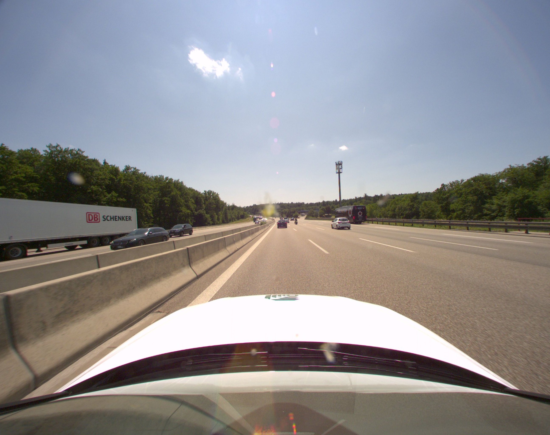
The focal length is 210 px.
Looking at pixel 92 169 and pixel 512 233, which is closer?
pixel 512 233

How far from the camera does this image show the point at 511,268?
6.08 m

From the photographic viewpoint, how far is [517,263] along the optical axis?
21.5 feet

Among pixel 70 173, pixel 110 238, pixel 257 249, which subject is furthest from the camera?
pixel 70 173

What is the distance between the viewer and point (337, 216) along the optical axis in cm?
4910

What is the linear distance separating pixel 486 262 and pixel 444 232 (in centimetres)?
1576

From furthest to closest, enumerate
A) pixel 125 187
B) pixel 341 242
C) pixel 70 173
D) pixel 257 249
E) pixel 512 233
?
pixel 125 187 → pixel 70 173 → pixel 512 233 → pixel 341 242 → pixel 257 249

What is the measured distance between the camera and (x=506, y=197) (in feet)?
254

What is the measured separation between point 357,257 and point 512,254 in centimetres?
606

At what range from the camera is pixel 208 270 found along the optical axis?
6.19 metres

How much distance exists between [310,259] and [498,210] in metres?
109

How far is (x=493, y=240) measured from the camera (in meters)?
12.7

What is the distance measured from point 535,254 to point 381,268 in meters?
6.93

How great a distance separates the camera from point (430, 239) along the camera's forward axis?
1412 centimetres

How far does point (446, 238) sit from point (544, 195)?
8985 cm

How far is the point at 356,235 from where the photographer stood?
1888cm

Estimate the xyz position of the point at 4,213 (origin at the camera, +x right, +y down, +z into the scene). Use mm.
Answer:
(-17512, -178, 13117)

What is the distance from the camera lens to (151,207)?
75.5 metres

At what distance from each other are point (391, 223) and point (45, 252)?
41.3 metres

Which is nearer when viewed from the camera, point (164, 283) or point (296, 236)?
point (164, 283)

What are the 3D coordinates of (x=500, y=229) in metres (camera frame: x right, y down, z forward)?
(18.96, 1.15, 17.58)

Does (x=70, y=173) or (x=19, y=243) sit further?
(x=70, y=173)

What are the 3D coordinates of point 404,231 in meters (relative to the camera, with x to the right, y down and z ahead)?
(13.11, 1.57, 21.49)
